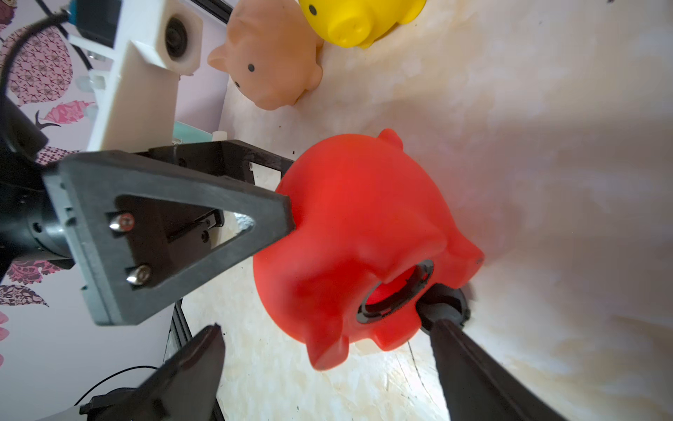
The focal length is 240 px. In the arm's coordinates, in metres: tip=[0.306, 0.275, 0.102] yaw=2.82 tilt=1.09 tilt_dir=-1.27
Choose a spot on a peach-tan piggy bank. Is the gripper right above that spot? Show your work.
Peach-tan piggy bank: pixel (267, 53)
Spot straight below the gripper: (337, 336)
Error right in the image ≈ -0.099 m
Error up in the image ≈ 0.231 m
Image right, in the arm's axes = (cos(yaw), sin(yaw)) = (cos(2.82), sin(2.82)) = (-0.949, 0.316)
Image up, in the arm's axes = (-sin(yaw), cos(yaw)) = (-0.316, -0.949)
Move = error right × image right + error up × image up = -0.099 × (-0.949, 0.316) + 0.231 × (-0.316, -0.949) = (0.021, -0.251) m
Target = tip + move = (0.306, 0.275) + (0.021, -0.251) = (0.327, 0.024) m
Distance to move = √(0.021² + (-0.251)²) = 0.252 m
Lined up (within 0.02 m)? 0.252 ≥ 0.02, so no
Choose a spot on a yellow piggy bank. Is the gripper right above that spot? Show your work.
Yellow piggy bank: pixel (349, 22)
Spot straight below the gripper: (337, 336)
Error right in the image ≈ -0.005 m (as if seen from straight overhead; perspective puts the point's pixel right of the landing spot)
Error up in the image ≈ 0.196 m
Image right, in the arm's axes = (cos(yaw), sin(yaw)) = (cos(2.82), sin(2.82)) = (-0.949, 0.316)
Image up, in the arm's axes = (-sin(yaw), cos(yaw)) = (-0.316, -0.949)
Move = error right × image right + error up × image up = -0.005 × (-0.949, 0.316) + 0.196 × (-0.316, -0.949) = (-0.057, -0.188) m
Target = tip + move = (0.306, 0.275) + (-0.057, -0.188) = (0.249, 0.087) m
Distance to move = √((-0.057)² + (-0.188)²) = 0.196 m
Lined up (within 0.02 m)? 0.196 ≥ 0.02, so no
